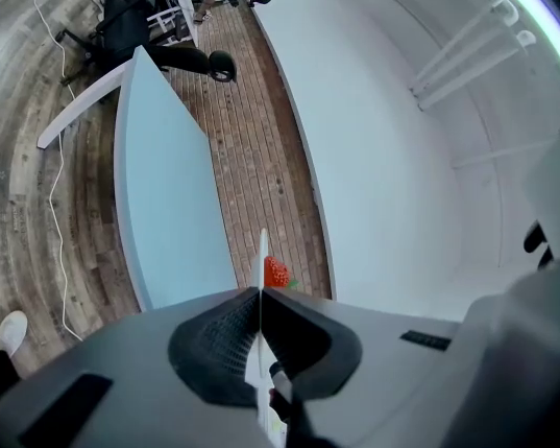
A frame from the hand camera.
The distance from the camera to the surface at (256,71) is 38.6 in.
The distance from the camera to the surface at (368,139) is 39.5 in.
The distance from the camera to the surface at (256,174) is 40.9 in.
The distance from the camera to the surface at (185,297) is 15.6 in.
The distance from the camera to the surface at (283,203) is 42.5 in.
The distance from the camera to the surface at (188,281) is 17.2 in.
